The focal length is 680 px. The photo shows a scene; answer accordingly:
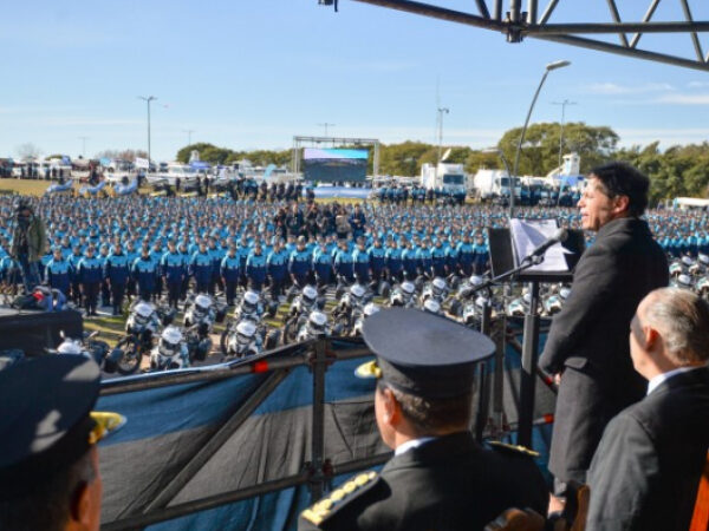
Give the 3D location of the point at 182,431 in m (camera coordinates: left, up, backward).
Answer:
(0.81, -0.79, -3.23)

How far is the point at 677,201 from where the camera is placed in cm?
6046

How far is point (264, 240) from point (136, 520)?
21.5 m

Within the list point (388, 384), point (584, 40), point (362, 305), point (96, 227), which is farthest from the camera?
point (96, 227)

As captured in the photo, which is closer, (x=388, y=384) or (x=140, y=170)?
(x=388, y=384)

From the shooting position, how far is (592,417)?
308 centimetres

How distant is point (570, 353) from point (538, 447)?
168cm

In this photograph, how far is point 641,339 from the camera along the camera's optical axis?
8.03ft

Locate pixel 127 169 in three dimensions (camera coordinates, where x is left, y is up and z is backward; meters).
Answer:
(25.40, 10.75, -75.98)

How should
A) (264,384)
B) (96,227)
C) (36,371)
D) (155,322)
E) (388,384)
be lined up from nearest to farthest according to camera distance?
(36,371) → (388,384) → (264,384) → (155,322) → (96,227)

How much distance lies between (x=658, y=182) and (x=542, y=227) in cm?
7016

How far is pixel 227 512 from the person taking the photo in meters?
3.36

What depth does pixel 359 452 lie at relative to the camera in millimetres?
3762

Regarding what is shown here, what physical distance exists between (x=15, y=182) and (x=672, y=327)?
236 ft

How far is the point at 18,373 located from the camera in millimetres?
1498

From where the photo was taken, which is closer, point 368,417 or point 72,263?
point 368,417

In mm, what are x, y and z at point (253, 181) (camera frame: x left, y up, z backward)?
(8200, 6859, -55243)

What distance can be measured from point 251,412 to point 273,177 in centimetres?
6609

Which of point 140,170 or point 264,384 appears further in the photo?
point 140,170

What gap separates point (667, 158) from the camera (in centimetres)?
6853

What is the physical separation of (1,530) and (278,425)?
2.22 m

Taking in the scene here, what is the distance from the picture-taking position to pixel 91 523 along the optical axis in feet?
4.57

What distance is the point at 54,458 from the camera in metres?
1.34
